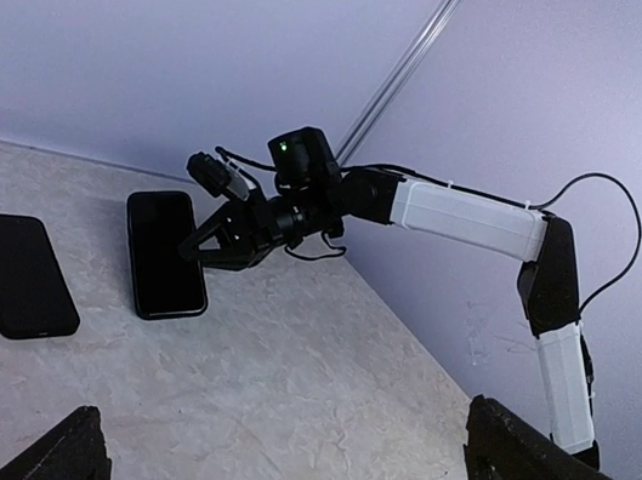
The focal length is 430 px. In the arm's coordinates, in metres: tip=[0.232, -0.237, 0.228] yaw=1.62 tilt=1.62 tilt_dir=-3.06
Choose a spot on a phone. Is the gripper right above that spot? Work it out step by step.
Phone: at (170, 289)
Where the gripper would land: below the image
Error right in the image ≈ -0.014 m
Error up in the image ≈ 0.308 m
Image right, in the arm's axes = (cos(yaw), sin(yaw)) = (cos(1.62), sin(1.62)) = (-0.049, 0.999)
Image up, in the arm's axes = (-sin(yaw), cos(yaw)) = (-0.999, -0.049)
Move = error right × image right + error up × image up = -0.014 × (-0.049, 0.999) + 0.308 × (-0.999, -0.049) = (-0.307, -0.029) m
Goal = tip + move = (0.232, -0.237) + (-0.307, -0.029) = (-0.075, -0.266) m
Distance to move = √((-0.307)² + (-0.029)²) = 0.308 m
Lined up (within 0.02 m)? 0.308 ≥ 0.02, so no
